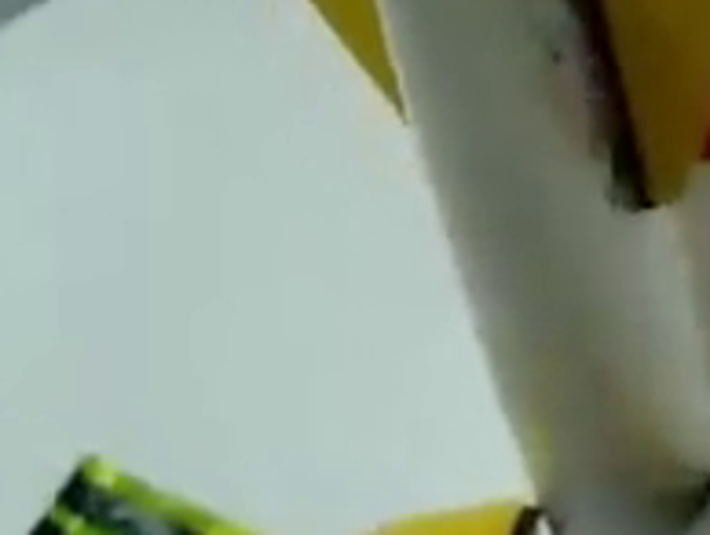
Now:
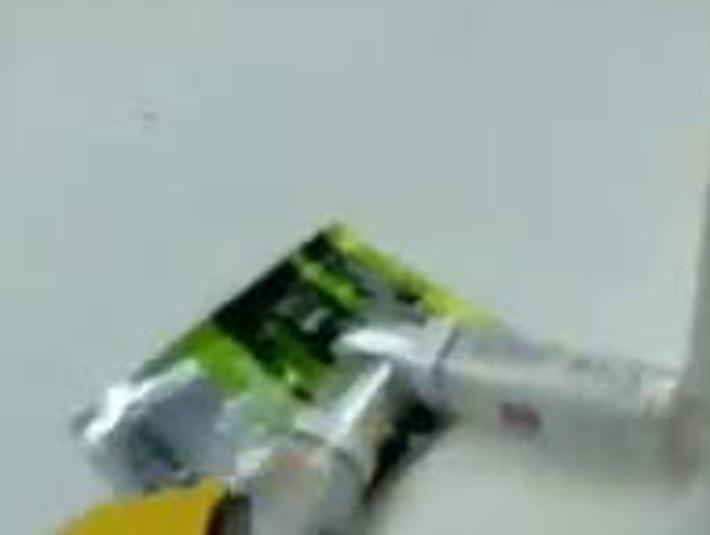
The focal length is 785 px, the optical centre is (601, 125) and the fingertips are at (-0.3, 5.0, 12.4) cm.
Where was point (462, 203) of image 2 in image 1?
[232, 392]
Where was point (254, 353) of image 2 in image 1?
out of view
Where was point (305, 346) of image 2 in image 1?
out of view
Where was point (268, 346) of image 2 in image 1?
out of view
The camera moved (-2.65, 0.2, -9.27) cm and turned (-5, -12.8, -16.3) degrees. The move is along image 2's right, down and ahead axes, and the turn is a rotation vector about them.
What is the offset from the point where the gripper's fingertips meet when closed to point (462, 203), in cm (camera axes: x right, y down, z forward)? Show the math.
Same point in image 1: (232, 392)
Lens distortion: too large to triangulate
Depth by eye ≈ 37.9 cm
Right of the camera = (x - centre x) · depth / focal length = (462 - 601) · 37.9 / 785 = -6.7 cm
Down from the camera = (y - centre y) · depth / focal length = (203 - 125) · 37.9 / 785 = 3.8 cm
Offset = (right, down, depth) - fingertips = (-6.7, 3.8, 37.9) - (-0.3, 5.0, 12.4) = (-6.4, -1.2, 25.5) cm
Between the fingers? no
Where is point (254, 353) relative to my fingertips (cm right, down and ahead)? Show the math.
Same point in image 1: out of view, so can't triangulate
Depth by eye ≈ 28.8 cm
Right of the camera ≈ -14.1 cm
Down from the camera ≈ 9.3 cm
Offset = (right, down, depth) - fingertips = (-14.1, 9.3, 28.8) - (-0.3, 5.0, 12.4) = (-13.8, 4.3, 16.4) cm
Between the fingers? no
